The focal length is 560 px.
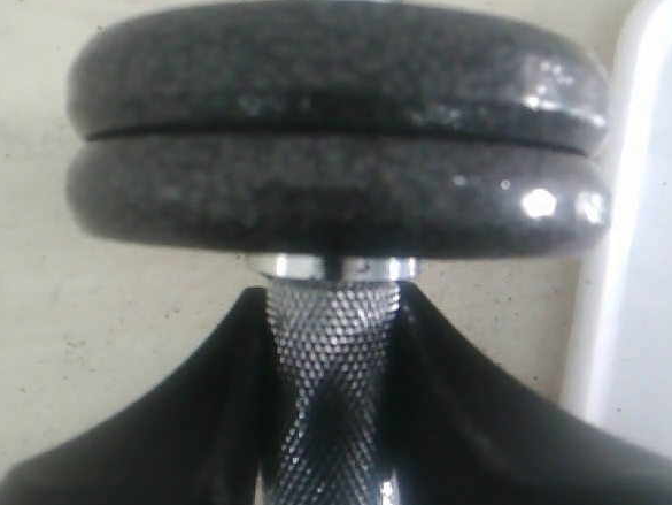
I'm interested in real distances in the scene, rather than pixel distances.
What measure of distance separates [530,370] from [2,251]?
155 mm

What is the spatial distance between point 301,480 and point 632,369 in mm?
123

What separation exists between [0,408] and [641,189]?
0.194 metres

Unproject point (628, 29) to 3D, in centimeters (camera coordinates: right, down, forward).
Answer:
(9.5, -7.2, 18.3)

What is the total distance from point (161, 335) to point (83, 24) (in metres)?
0.090

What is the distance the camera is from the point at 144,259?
0.514 ft

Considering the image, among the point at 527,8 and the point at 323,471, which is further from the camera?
the point at 527,8

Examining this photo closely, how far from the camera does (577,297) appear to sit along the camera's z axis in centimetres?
17.8

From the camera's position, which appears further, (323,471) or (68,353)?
(68,353)

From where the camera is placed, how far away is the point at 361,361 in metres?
0.098

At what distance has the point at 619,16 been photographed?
18.5cm

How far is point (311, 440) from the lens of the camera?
0.099 metres

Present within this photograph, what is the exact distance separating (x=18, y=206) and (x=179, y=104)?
10.2 cm

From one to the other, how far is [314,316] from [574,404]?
0.115 m

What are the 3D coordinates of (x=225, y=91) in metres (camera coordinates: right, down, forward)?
(-0.014, -0.021, 0.072)

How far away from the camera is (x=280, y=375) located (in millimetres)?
100

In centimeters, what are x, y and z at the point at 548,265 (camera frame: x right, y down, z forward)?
(6.5, 0.4, 17.7)

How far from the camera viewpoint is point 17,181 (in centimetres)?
15.2

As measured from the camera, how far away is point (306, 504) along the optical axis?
0.100 m

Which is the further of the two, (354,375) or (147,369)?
(147,369)

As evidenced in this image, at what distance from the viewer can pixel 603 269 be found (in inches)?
6.96
